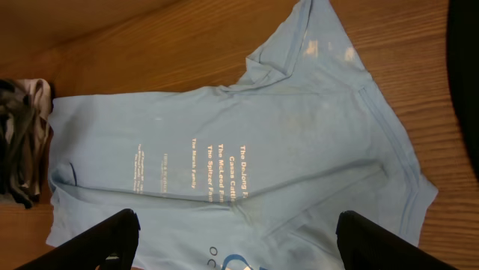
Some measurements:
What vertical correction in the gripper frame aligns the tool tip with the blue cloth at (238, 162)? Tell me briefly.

Shift 0.136 meters down.

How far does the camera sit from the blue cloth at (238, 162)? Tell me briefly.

It's 0.397 meters away.

